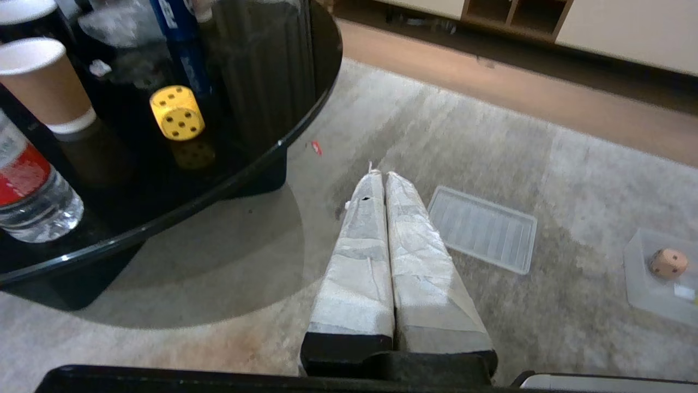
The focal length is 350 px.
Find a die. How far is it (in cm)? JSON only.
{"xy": [173, 101], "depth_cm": 42.7}
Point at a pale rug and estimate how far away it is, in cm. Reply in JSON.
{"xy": [202, 309], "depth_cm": 76.6}
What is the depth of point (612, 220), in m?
0.918
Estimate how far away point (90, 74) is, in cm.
55.8
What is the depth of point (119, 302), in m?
0.778
